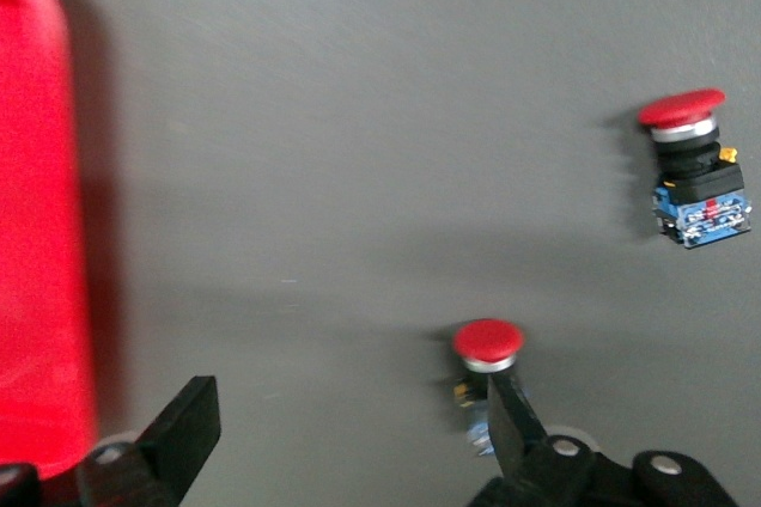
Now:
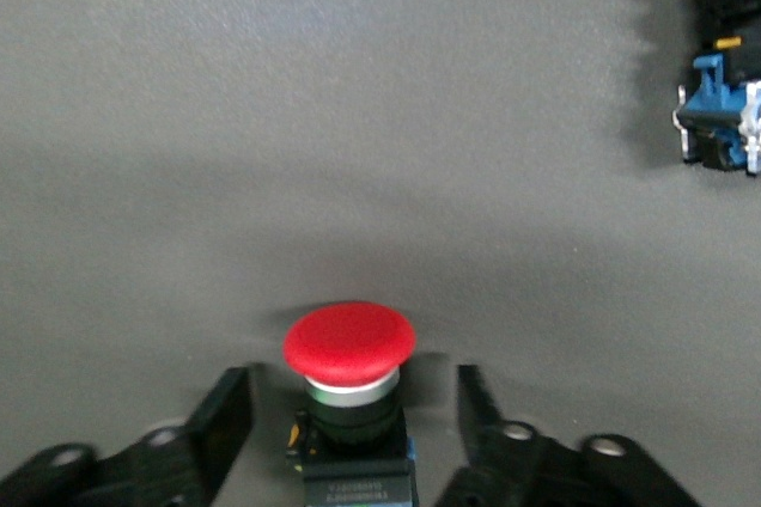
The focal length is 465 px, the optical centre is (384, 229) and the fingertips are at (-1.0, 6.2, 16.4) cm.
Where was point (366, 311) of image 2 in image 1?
[494, 324]
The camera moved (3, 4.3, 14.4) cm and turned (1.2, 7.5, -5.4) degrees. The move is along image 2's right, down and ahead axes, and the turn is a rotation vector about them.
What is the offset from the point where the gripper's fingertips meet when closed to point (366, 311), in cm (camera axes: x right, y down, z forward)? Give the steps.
In image 1: (494, 324)
Lens distortion: small
Corrected for the turn = (494, 324) rotated by (-1.2, -7.5, 5.4) degrees = (422, 339)
Shift in x = 422 - 366 = 56 px
Pixels from centre = 422 - 384 = 38 px
Depth = (focal length × move right - pixels from centre × move ahead) / shift = (465 × 3 - 38 × 14.4) / 56 = (1395 - 547.2) / 56 = 847.8 / 56 = 15.1 cm
Right of the camera = (x - centre x) × depth / focal length = (366 - 384) × 15.1 / 465 = -0.6 cm
Down from the camera = (y - centre y) × depth / focal length = (311 - 229) × 15.1 / 465 = 2.7 cm
Offset = (right, down, depth) - fingertips = (-0.6, 2.7, 15.1) - (-1.0, 6.2, 16.4) = (0.4, -3.5, -1.3) cm
Between the fingers? no
